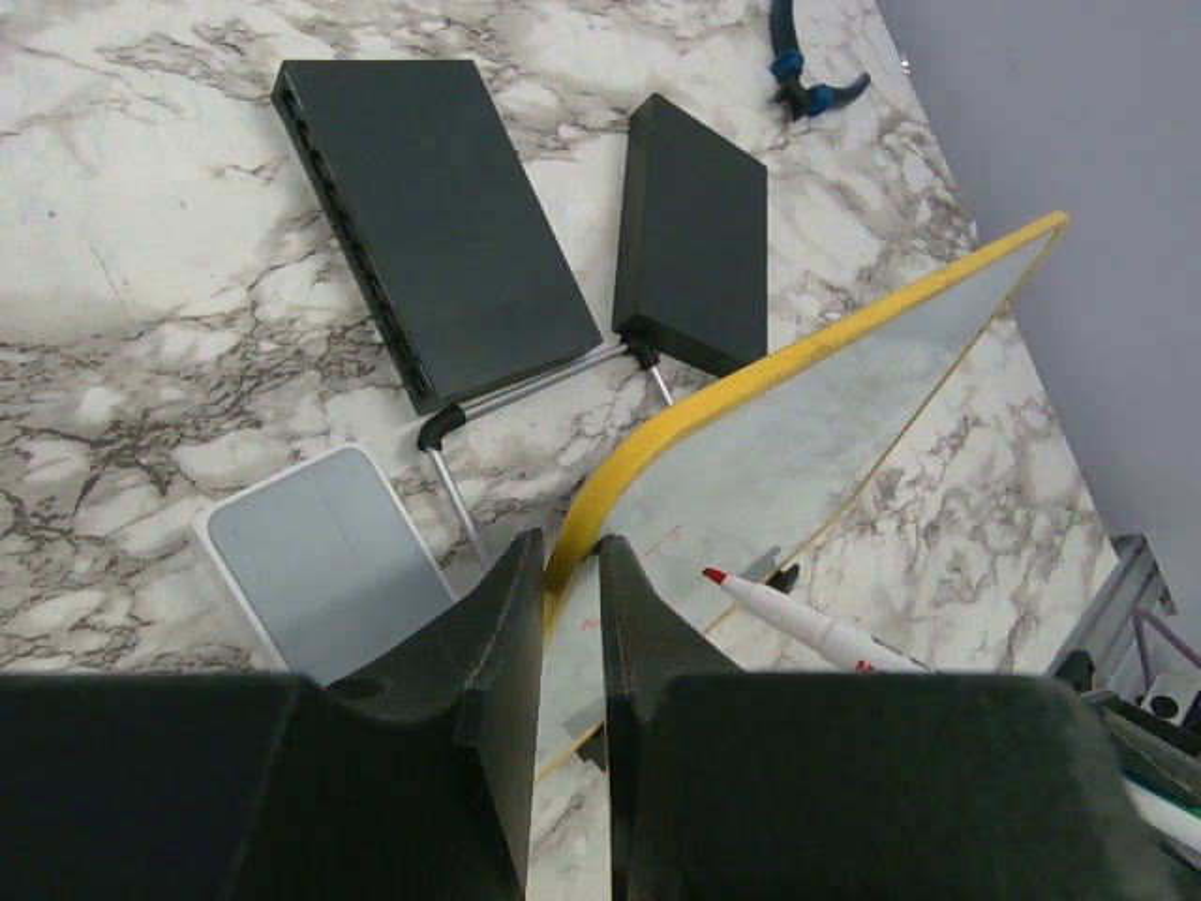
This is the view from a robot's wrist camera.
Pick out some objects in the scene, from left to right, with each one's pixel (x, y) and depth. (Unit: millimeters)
black rectangular box: [464, 278]; 336 mm
black rectangular box: [691, 278]; 423 mm
blue handled pliers: [789, 62]; 567 mm
red tipped white marker: [845, 646]; 165 mm

